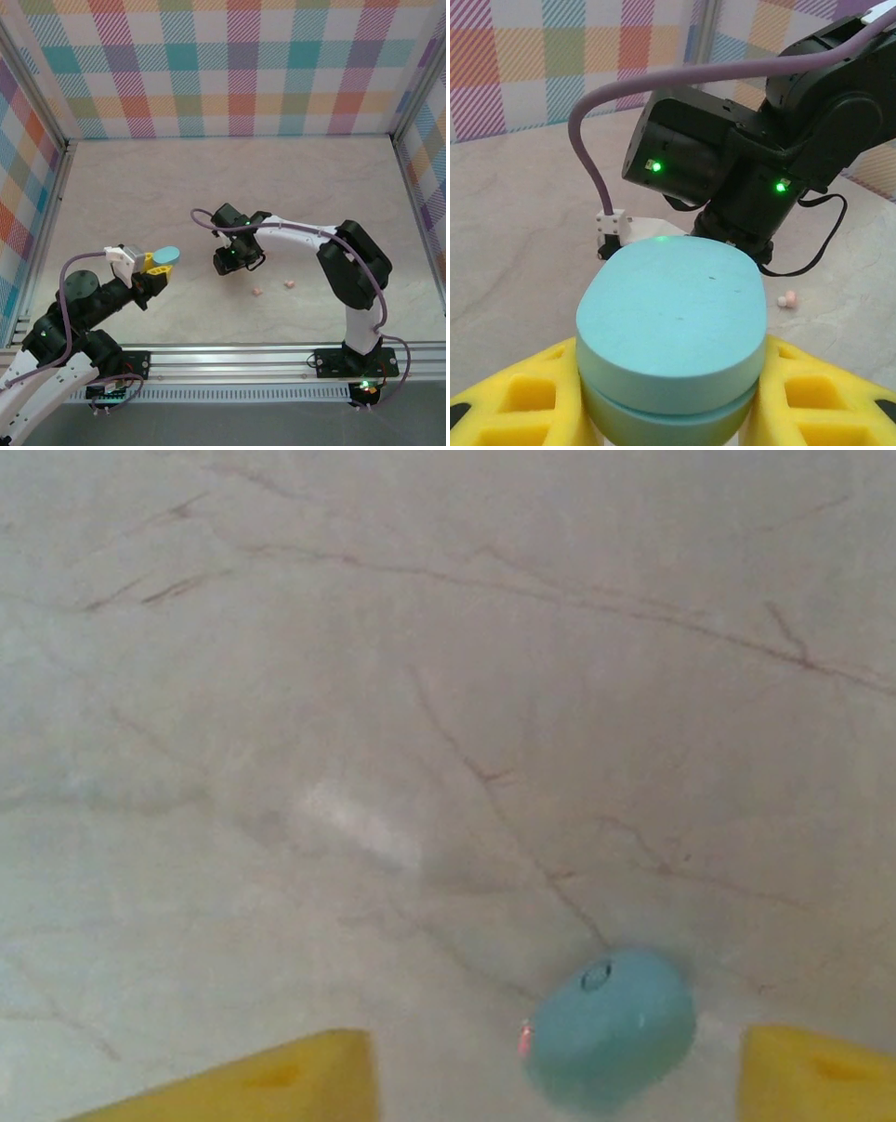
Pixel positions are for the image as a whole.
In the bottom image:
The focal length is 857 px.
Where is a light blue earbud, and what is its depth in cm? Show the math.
Location: (611, 1027)
Endpoints: (542, 1090), (682, 972)
Span in pixels = √((682 − 542)² + (1090 − 972)²) = 183 px
Actual span ≈ 2.2 cm
Depth = focal length × actual span / span in pixels = 857 × 2.2 / 183 = 10.3 cm
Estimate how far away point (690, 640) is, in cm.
9.5
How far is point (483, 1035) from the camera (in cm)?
11.4
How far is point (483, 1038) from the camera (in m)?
0.11
